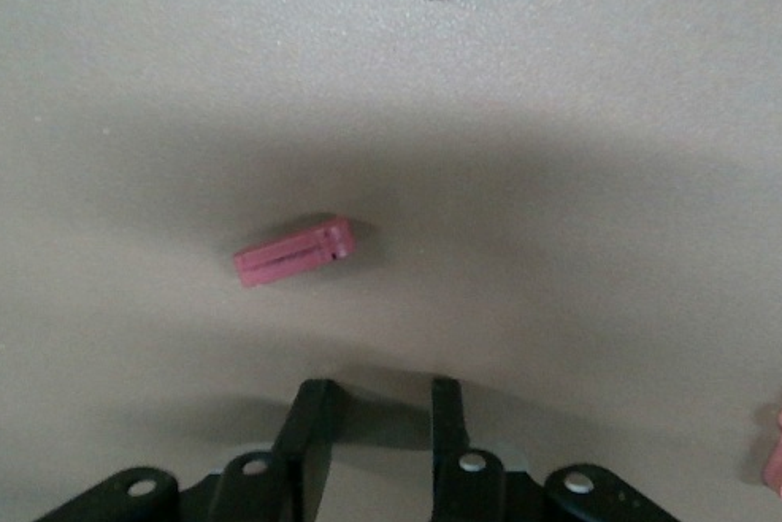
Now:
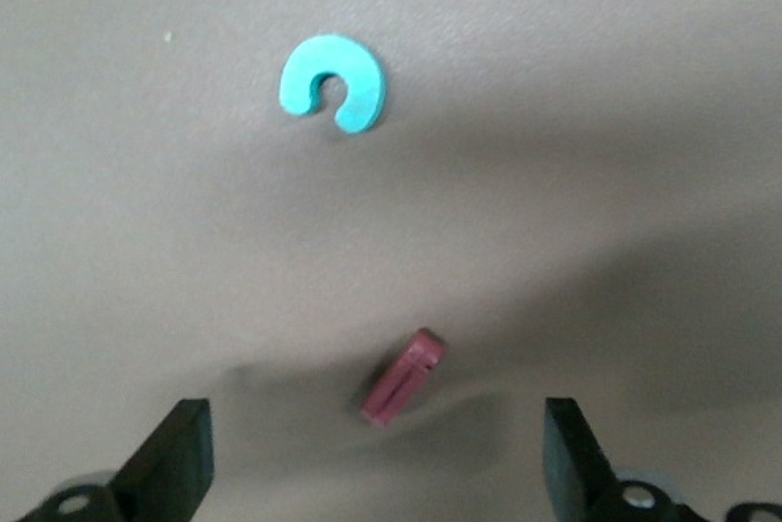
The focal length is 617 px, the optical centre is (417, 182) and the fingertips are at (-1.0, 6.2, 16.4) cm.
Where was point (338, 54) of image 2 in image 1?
out of view
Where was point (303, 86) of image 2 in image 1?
out of view
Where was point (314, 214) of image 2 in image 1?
[314, 42]
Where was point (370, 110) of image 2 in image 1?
out of view
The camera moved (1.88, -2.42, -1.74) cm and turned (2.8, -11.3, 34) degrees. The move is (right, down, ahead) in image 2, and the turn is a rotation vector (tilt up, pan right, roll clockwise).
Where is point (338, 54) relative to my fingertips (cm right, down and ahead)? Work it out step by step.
Match in image 1: out of view, so can't triangulate
Estimated depth ≈ 14.6 cm
Right of the camera = (x − centre x) × depth / focal length = (338 − 417) × 14.6 / 617 = -1.9 cm
Down from the camera = (y − centre y) × depth / focal length = (54 − 182) × 14.6 / 617 = -3.0 cm
Offset = (right, down, depth) − fingertips = (-1.9, -3.0, 14.6) − (-1.0, 6.2, 16.4) = (-0.9, -9.2, -1.8) cm
Between the fingers? no
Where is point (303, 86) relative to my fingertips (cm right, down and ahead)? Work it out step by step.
Match in image 1: out of view, so can't triangulate
Estimated depth ≈ 14.8 cm
Right of the camera = (x − centre x) × depth / focal length = (303 − 417) × 14.8 / 617 = -2.7 cm
Down from the camera = (y − centre y) × depth / focal length = (86 − 182) × 14.8 / 617 = -2.3 cm
Offset = (right, down, depth) − fingertips = (-2.7, -2.3, 14.8) − (-1.0, 6.2, 16.4) = (-1.7, -8.5, -1.6) cm
Between the fingers? no
